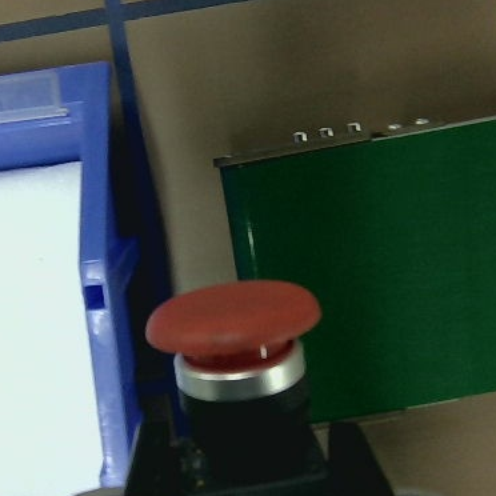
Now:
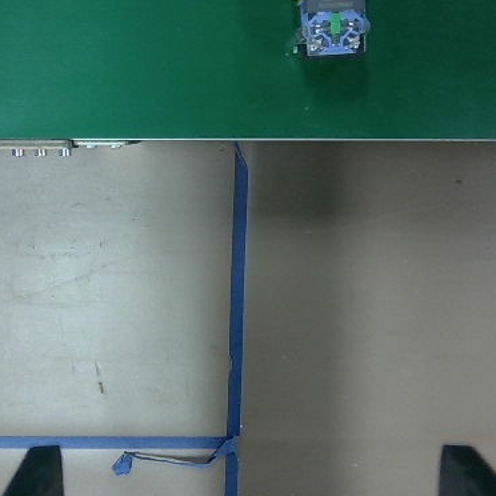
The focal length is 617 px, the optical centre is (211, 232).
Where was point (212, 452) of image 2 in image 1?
out of view
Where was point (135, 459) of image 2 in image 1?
out of view
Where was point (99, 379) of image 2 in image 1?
out of view
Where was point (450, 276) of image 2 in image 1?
out of view
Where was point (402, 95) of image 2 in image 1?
out of view
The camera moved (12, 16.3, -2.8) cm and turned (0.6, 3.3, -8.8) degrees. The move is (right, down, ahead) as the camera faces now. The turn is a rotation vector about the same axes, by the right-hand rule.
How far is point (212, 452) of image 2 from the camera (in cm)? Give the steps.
Match in image 1: out of view, so can't triangulate
Estimated depth ~ 49.0 cm
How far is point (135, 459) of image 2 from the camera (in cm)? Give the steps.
Match in image 1: out of view, so can't triangulate
Estimated depth ~ 49.0 cm
